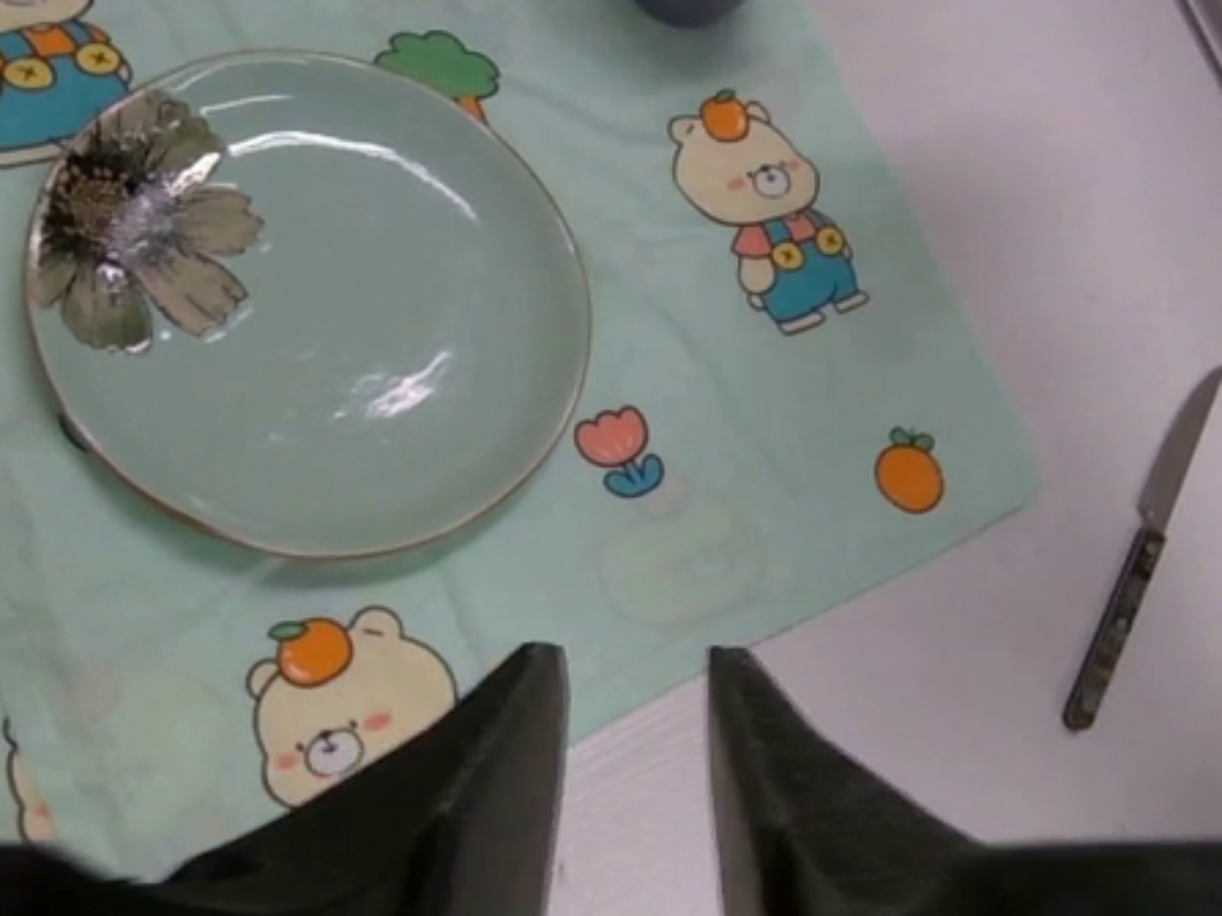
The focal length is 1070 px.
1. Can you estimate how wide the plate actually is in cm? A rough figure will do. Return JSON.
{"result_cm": 20}
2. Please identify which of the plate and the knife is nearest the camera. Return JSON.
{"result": "plate"}
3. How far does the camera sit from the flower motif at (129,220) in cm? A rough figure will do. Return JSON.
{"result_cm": 38}
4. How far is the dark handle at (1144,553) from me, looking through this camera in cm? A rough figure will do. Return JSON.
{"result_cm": 52}
